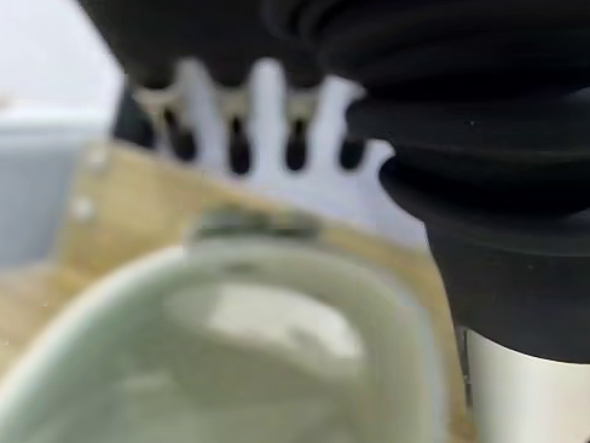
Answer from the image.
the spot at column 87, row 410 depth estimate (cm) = 13.3
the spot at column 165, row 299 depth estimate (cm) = 15.0
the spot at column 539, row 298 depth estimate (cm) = 8.1
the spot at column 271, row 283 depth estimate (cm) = 16.4
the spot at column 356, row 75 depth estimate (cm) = 7.5
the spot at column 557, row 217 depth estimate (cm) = 6.5
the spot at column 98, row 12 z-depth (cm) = 8.5
